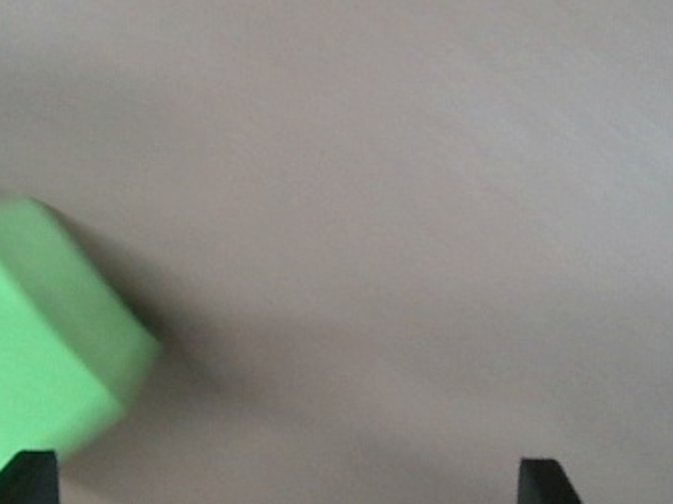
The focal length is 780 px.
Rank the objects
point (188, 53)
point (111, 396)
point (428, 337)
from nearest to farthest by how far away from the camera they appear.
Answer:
1. point (111, 396)
2. point (188, 53)
3. point (428, 337)

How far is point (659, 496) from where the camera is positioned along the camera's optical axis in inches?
10.80

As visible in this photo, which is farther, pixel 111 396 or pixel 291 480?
pixel 291 480

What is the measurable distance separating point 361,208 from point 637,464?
0.429ft

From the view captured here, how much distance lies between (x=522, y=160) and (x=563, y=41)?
40 millimetres

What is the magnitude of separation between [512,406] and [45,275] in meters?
0.155

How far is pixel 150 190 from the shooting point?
245 millimetres

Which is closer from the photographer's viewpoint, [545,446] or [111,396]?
[111,396]

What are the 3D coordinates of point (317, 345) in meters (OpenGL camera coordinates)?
(-0.006, -0.030, -0.258)

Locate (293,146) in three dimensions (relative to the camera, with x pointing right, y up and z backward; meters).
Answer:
(-0.014, 0.034, -0.246)

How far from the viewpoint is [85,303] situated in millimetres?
220

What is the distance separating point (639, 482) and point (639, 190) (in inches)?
3.99

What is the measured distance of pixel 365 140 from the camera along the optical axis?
24.7 cm

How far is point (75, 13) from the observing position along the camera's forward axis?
0.770 ft

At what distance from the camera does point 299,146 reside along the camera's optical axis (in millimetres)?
246

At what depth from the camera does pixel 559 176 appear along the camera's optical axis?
25.3cm

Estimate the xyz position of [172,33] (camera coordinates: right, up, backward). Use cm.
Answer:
(-5.1, 6.8, -23.7)

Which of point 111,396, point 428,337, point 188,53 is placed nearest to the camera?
point 111,396

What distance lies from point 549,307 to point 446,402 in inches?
1.83

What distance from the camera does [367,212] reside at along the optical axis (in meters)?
0.251

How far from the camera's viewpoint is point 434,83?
24.5 centimetres

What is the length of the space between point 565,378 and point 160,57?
16.8 cm
